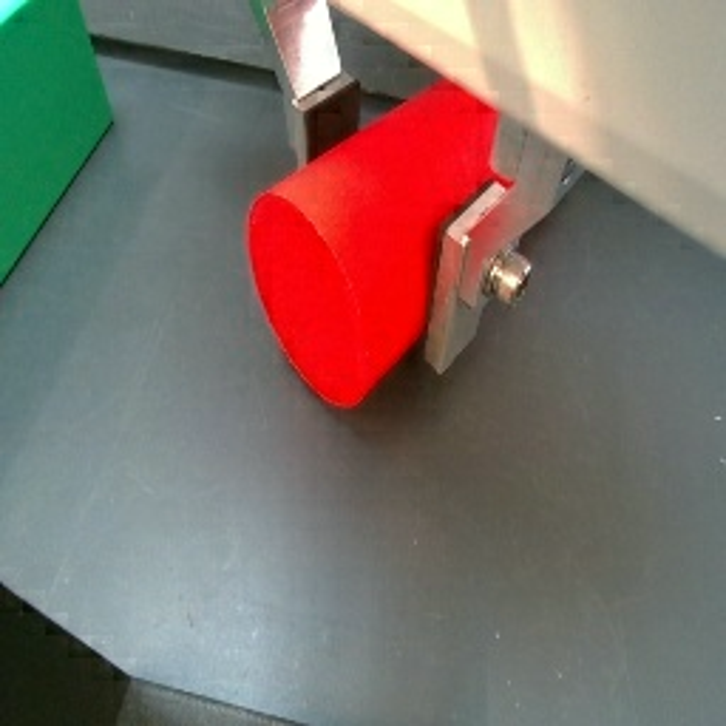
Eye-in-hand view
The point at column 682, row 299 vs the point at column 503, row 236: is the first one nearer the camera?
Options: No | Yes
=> No
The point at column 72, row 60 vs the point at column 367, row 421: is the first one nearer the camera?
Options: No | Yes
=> No
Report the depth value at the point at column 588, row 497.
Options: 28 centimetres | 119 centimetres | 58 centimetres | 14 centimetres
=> 14 centimetres
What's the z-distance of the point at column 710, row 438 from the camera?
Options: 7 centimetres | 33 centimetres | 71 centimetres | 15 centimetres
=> 15 centimetres
